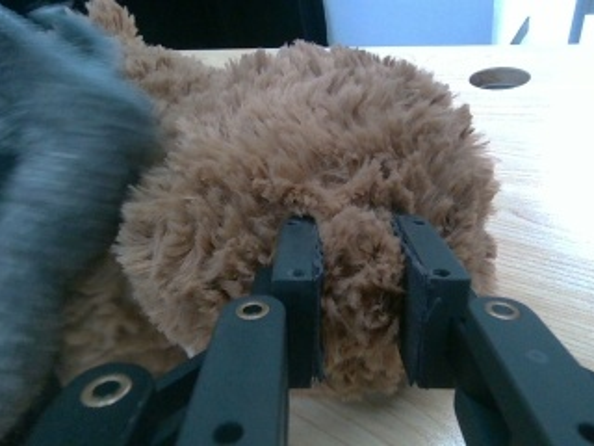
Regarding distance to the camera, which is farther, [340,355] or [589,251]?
[589,251]

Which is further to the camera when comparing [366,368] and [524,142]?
[524,142]

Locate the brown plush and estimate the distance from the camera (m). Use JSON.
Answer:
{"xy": [357, 270], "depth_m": 0.087}

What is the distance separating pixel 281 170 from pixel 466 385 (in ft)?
0.195

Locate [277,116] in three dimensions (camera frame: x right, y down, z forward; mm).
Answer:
(-5, -28, 105)

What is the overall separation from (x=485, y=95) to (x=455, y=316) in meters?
0.313

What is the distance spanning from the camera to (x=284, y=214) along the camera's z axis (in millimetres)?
96

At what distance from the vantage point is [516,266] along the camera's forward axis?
18.8cm

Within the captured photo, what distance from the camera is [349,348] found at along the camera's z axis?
0.295ft

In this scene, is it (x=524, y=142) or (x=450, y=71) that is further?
(x=450, y=71)

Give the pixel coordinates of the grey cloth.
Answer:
(10, 251)

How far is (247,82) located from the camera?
0.128m

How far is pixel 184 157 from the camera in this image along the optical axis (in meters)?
0.100

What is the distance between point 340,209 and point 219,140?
3.6 cm

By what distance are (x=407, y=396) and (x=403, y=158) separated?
9.9cm

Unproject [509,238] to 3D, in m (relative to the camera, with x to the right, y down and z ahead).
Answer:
(0.110, 0.008, 0.202)

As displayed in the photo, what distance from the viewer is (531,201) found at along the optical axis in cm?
21.9

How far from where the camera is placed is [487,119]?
298 millimetres

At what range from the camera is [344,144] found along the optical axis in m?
0.099
